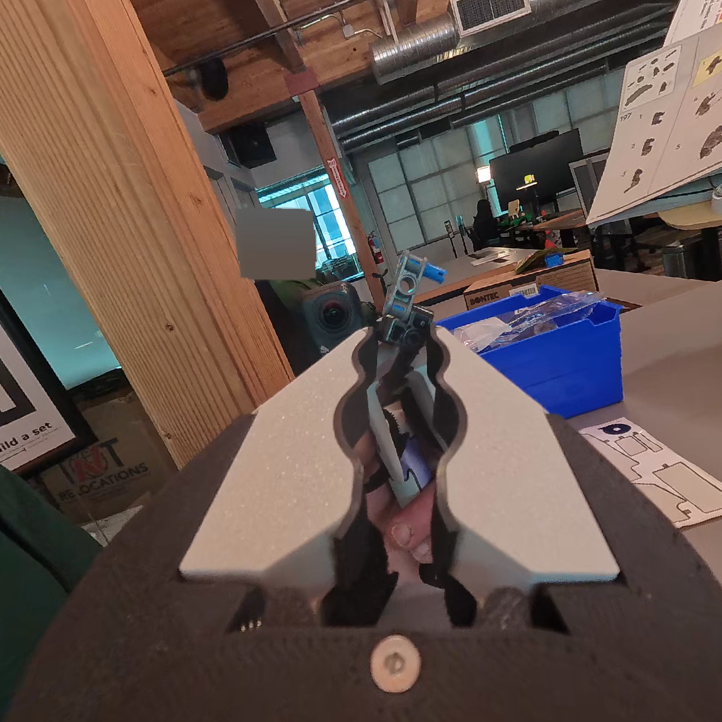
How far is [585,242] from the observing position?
4653mm

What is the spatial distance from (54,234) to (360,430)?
65.2 cm

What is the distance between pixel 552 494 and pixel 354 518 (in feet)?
0.12

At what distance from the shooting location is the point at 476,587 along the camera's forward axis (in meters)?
0.07

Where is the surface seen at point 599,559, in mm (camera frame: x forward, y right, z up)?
(61, 37, -31)

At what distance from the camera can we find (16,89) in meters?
0.55

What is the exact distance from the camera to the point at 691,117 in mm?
377

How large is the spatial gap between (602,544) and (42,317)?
2.68 m

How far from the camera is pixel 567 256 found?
94.4 cm

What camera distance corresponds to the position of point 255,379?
64.4 centimetres

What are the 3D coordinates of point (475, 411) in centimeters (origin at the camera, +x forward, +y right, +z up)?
(9.2, 2.6, -1.2)

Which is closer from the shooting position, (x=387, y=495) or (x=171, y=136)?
(x=387, y=495)

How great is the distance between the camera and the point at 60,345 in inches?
93.51

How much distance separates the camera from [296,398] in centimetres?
9.9

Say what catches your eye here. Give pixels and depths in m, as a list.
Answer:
- blue bin (552, 364): 0.404 m
- wooden post (87, 138): 0.562 m
- grey table (717, 412): 0.346 m
- sticker sheet (660, 472): 0.306 m

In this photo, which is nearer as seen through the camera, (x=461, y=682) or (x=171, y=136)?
(x=461, y=682)

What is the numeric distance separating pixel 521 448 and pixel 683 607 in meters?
0.04
